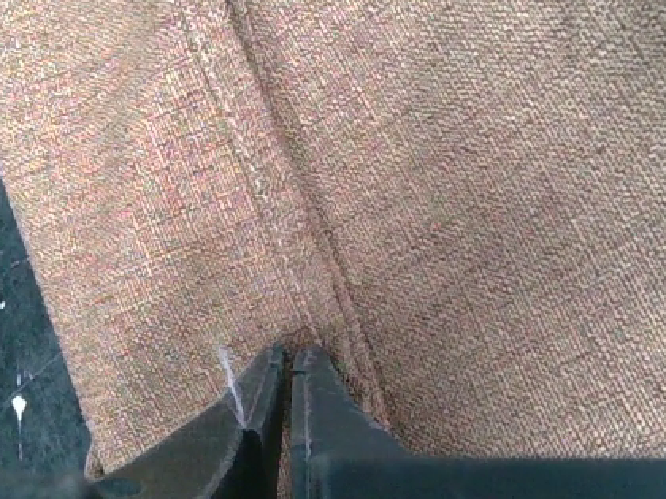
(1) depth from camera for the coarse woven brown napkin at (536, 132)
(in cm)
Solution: It's roughly 13.6 centimeters from the lens.
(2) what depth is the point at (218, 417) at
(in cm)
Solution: 10.1 centimeters, roughly.
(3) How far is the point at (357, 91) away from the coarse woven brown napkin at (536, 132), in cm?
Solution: 3.8 centimeters or so.
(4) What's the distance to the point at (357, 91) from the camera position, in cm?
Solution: The point at (357, 91) sits about 14.7 centimeters away.
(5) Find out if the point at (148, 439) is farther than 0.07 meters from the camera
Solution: yes
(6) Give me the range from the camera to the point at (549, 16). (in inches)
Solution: Around 5.3 inches.
